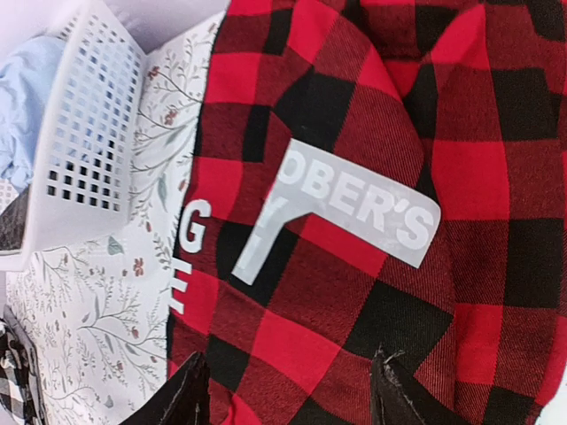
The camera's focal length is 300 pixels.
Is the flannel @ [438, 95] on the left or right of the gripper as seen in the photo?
Right, no doubt.

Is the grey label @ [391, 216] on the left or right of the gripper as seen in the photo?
Right, no doubt.

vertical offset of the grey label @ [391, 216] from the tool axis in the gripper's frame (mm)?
Move the gripper 35 mm up.

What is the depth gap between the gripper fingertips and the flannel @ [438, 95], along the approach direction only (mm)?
Approximately 68 mm.

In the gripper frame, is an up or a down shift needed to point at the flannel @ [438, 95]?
You'd move up.

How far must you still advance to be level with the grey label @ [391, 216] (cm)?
4.3 cm from the fingertips.

